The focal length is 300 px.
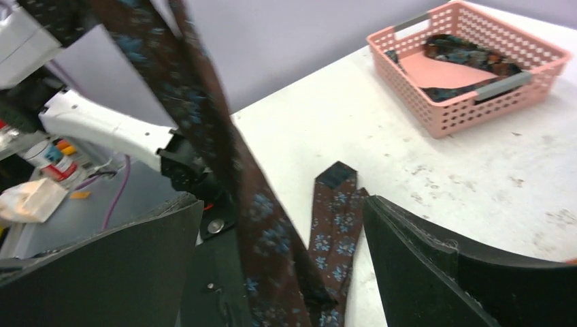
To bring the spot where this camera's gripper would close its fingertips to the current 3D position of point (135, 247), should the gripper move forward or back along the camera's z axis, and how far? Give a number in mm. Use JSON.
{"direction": "back", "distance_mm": 64}

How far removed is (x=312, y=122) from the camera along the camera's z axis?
0.647 meters

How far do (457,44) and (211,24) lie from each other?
1.771ft

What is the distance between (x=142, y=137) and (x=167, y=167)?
64 millimetres

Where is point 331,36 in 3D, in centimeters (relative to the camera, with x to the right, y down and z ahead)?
(12.0, -33.6, 78.1)

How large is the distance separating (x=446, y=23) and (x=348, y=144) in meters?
0.367

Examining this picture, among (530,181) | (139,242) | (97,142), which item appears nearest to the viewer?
(139,242)

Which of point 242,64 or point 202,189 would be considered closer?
point 202,189

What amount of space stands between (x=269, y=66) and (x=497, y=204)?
23.14 inches

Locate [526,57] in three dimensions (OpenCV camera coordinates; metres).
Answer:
(0.408, -0.179, 0.495)

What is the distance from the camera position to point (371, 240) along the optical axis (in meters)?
0.136

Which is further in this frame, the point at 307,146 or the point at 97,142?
the point at 307,146

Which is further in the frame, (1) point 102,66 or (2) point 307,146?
(1) point 102,66

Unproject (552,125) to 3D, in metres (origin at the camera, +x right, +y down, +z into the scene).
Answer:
(0.411, -0.059, 0.451)

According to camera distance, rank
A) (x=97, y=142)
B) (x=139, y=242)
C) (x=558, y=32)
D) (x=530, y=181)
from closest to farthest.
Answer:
1. (x=139, y=242)
2. (x=530, y=181)
3. (x=97, y=142)
4. (x=558, y=32)

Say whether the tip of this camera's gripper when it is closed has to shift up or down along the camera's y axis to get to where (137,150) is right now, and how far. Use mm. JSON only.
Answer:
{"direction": "up", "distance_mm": 39}

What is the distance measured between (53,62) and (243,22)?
1.345 ft

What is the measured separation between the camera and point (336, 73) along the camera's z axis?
742 millimetres

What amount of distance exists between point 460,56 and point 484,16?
77 mm

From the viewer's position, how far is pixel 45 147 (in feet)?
2.352

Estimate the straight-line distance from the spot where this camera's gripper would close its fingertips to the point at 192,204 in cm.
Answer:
4.3

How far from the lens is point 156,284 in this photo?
99 mm

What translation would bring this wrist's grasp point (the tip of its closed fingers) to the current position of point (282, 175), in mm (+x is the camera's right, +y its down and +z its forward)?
(-4, 5, 422)

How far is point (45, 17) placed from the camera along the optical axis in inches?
12.02

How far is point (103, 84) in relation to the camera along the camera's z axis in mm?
667

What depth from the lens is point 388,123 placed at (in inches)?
22.43

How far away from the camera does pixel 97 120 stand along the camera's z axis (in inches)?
18.64
